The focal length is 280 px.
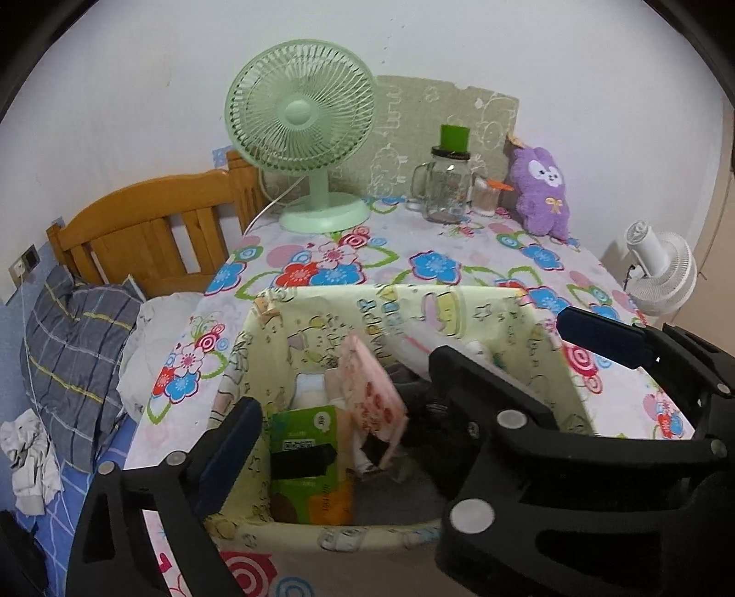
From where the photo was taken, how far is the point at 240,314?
1.026ft

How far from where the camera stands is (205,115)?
0.422 m

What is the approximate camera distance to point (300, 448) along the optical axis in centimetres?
14.8

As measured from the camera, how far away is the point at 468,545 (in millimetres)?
32

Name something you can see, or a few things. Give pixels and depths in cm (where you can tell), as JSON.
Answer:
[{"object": "yellow cartoon-print box", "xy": [542, 362], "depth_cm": 15.5}, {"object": "green fan", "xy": [301, 115], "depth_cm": 28.5}, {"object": "glass jar", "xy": [448, 183]}, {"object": "green packet", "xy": [312, 459], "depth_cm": 14.2}, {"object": "purple plush", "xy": [542, 193], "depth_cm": 45.6}, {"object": "pink pouch", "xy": [372, 391], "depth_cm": 15.2}]

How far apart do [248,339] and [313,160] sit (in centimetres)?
31.2

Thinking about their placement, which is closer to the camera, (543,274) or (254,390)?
(254,390)

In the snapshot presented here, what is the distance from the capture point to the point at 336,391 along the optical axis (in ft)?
0.689

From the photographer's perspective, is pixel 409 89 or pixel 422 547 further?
pixel 409 89

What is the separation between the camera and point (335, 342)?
8.32 inches

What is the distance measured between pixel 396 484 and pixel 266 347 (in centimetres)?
13.1

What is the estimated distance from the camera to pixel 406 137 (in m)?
0.504

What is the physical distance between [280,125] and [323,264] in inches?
8.22

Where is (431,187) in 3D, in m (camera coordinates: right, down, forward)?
(0.109, -0.239, 0.459)

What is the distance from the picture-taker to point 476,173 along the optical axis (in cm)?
55.3

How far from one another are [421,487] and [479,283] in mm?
272

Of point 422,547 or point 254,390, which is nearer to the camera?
point 422,547

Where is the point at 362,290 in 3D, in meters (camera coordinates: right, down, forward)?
(-0.005, -0.020, 0.186)
